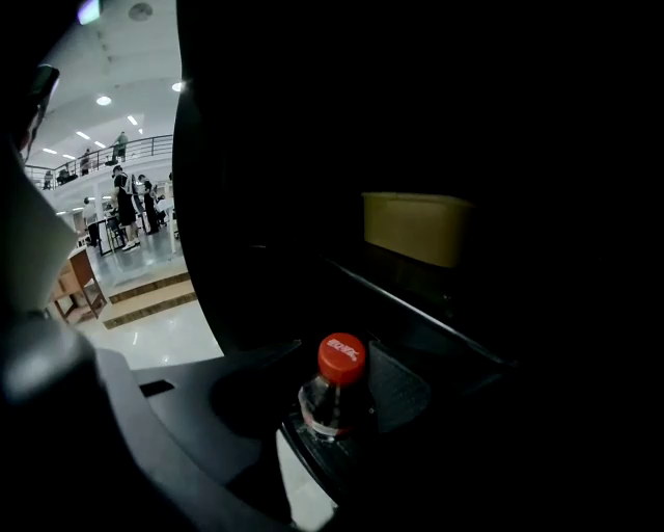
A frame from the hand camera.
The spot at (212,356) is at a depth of 82.5 centimeters.
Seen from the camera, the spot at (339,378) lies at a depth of 7.4 centimeters.
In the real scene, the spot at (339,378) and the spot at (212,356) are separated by 125.6 centimeters, point to point.
